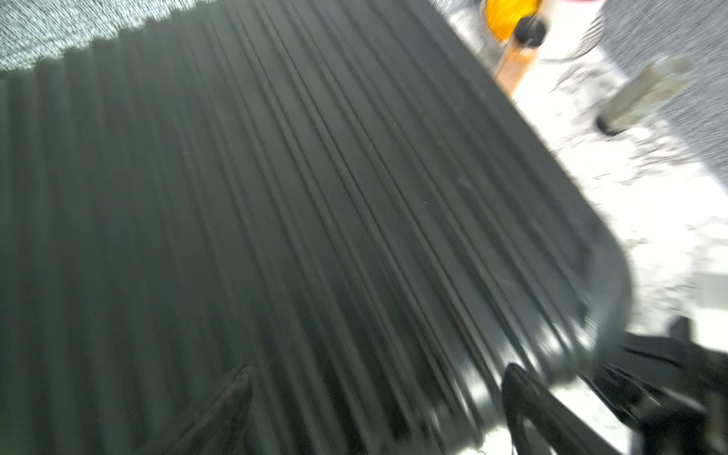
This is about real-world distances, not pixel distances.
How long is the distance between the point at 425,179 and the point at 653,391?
0.21m

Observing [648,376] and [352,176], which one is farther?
[648,376]

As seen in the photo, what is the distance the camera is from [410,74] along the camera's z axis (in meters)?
0.14

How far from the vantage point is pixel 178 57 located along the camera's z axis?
147 mm

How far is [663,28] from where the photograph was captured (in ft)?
1.35

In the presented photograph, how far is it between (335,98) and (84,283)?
14.2cm

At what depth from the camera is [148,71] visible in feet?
0.47

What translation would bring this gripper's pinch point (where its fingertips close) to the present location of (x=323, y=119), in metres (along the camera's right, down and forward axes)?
(-0.024, -0.105, 0.037)

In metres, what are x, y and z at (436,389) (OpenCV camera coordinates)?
(0.021, 0.047, 0.081)

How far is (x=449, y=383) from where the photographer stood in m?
0.14

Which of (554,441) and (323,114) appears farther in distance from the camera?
(323,114)

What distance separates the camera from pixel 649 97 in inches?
12.88

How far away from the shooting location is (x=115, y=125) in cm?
13.3

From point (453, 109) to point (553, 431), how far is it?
0.13 m

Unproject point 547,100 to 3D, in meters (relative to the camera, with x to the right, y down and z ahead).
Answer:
(0.288, -0.198, 0.413)

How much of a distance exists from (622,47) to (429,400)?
650mm

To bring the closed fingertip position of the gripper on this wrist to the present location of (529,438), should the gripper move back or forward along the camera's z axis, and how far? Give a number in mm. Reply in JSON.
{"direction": "back", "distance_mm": 18}

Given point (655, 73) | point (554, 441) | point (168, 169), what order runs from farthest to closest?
point (655, 73) > point (168, 169) > point (554, 441)

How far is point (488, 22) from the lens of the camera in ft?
1.41

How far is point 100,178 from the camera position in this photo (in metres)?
0.12

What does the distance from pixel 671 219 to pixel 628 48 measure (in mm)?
292

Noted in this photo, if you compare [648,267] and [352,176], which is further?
[648,267]

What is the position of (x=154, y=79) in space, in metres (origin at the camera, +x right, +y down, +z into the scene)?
(-0.121, -0.079, 0.142)

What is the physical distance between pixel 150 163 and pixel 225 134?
0.04 metres

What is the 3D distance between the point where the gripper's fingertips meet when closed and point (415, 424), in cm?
7.0

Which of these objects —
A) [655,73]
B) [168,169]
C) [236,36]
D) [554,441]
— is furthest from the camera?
[655,73]

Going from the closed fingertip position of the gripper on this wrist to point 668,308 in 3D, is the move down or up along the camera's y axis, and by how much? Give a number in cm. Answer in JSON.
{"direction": "down", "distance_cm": 4.2}
